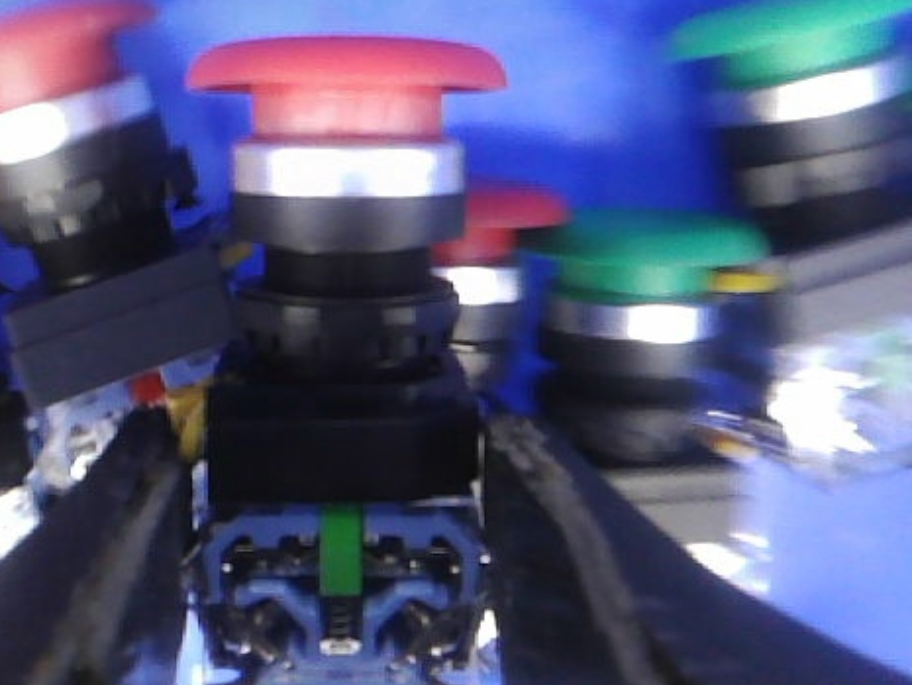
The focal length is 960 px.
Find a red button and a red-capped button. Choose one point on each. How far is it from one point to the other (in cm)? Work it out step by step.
Red button: pixel (499, 207), depth ≈ 13.8 cm
Red-capped button: pixel (46, 52), depth ≈ 12.9 cm
Offset in the image plane ≈ 6.5 cm
Depth offset = 13.8 − 12.9 = 0.9 cm
Straight-line distance = √(offset in the image plane² + depth offset²) = √(6.5² + 0.9²) = 6.6 cm
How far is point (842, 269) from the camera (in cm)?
15.2
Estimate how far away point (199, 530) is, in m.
0.117
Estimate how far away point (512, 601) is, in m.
0.106
